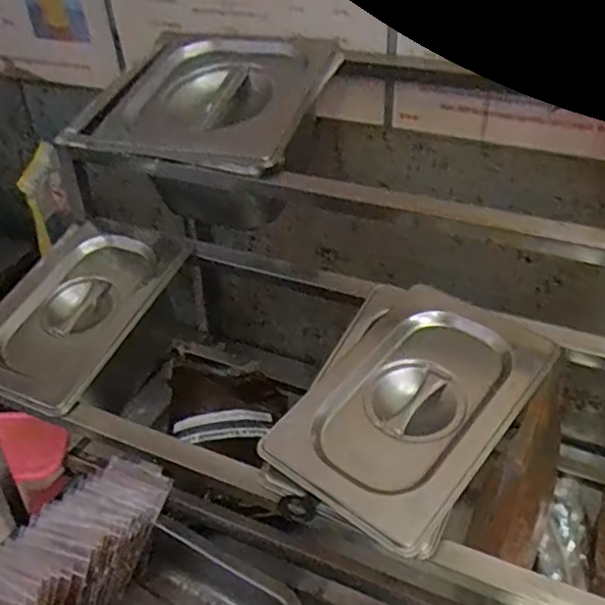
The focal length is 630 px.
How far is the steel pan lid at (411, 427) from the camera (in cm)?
39.9
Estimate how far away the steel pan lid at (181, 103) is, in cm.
53.8
